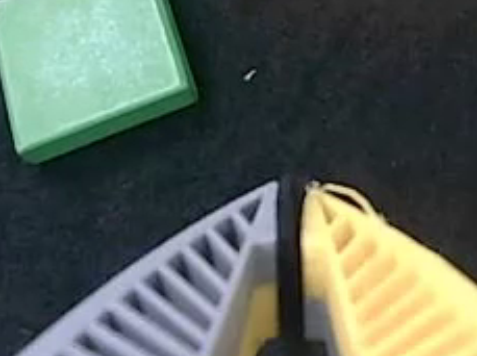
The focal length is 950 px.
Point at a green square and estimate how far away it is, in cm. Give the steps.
Position in the image: (90, 55)
Edges: (2, 87), (173, 22)
Size in the image = sqrt((173 - 2)**2 + (87 - 22)**2) = 183 px
Real size ~ 3.5 cm
Distance = focal length * real size / size in the image = 950 * 3.5 / 183 = 18.2 cm
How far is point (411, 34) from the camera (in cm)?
18.4
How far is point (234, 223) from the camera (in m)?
0.12
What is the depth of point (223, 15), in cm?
19.1
